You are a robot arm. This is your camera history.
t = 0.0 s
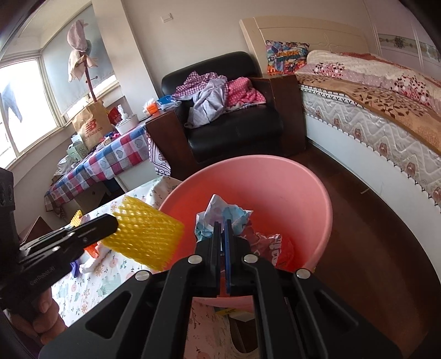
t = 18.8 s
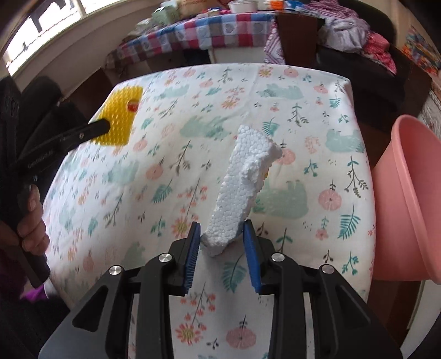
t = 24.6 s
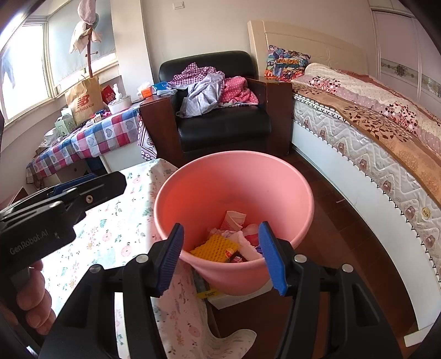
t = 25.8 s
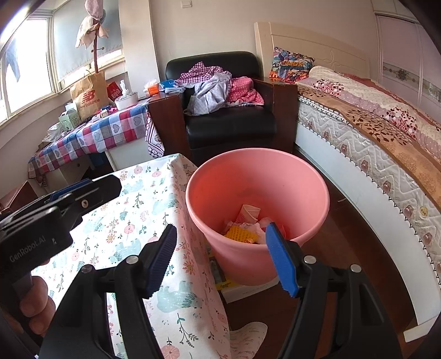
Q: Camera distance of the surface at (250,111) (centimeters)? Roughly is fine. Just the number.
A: 101
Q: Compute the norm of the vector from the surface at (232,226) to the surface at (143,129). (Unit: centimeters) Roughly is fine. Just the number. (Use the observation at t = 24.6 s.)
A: 78
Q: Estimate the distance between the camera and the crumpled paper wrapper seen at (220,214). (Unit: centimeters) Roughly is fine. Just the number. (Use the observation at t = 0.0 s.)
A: 15
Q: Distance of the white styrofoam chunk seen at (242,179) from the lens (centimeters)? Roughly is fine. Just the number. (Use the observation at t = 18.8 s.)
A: 11
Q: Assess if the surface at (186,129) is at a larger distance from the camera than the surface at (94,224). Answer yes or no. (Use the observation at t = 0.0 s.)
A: yes
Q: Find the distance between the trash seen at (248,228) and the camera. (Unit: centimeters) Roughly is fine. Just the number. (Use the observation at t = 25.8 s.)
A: 36
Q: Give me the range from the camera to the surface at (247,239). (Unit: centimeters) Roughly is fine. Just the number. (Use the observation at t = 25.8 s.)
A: 31
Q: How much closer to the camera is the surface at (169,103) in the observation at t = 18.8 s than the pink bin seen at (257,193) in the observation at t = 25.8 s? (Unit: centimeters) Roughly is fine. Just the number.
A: 15
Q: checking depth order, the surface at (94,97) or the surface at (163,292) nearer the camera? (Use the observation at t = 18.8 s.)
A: surface at (163,292)
